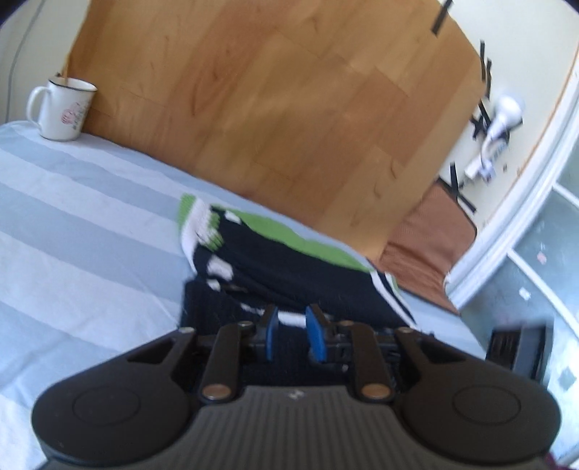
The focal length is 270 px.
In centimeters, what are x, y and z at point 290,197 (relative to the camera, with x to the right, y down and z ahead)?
(-0.9, -9.4, 49.9)

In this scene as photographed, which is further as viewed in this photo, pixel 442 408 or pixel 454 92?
pixel 454 92

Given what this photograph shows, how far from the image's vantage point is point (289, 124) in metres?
0.415

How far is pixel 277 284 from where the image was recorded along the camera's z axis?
262mm

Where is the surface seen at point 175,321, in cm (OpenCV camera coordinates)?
(-9.2, 5.7, 18.7)

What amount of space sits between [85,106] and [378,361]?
1.514 feet

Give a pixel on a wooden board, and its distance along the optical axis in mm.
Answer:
(275,109), 392 mm

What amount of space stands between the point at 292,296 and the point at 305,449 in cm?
22.5

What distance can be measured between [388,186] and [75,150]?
1.856ft

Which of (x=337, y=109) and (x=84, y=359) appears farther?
(x=337, y=109)

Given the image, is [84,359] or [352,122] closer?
[84,359]

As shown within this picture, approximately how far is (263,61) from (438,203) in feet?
1.635

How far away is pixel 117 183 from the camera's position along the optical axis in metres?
0.277

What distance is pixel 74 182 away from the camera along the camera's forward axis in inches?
8.82

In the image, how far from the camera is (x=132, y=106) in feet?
1.053

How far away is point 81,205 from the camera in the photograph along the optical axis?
8.20 inches

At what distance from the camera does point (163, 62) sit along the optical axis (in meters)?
0.294

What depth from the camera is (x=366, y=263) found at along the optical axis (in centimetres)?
56.5
